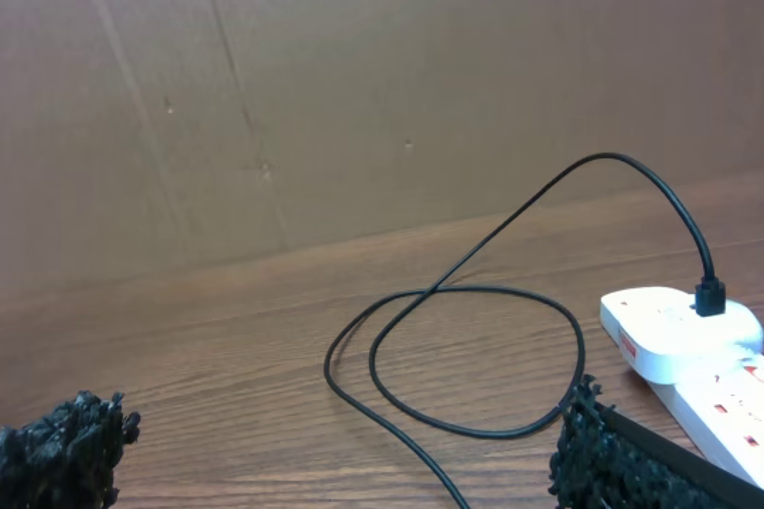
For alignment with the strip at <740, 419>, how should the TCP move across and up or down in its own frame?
Right 0.214 meters, down 0.114 meters.
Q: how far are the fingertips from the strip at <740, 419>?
Approx. 0.269 meters.
